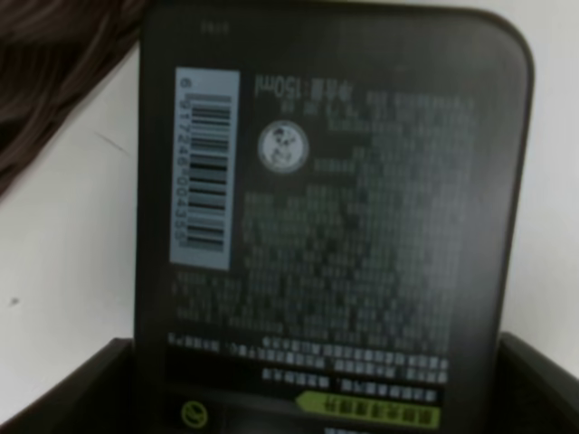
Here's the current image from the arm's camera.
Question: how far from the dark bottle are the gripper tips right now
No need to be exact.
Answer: Roughly 4 centimetres

